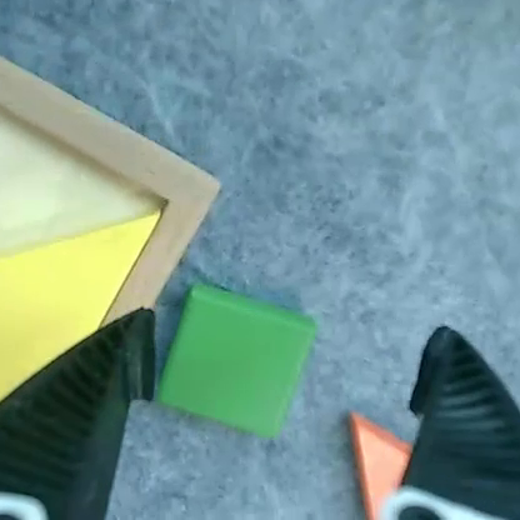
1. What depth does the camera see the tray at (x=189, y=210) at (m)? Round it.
0.15 meters
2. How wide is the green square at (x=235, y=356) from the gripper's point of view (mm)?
36 millimeters
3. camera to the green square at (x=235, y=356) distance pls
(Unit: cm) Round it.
15 centimeters
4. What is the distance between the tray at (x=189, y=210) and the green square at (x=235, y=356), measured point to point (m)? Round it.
0.04 meters
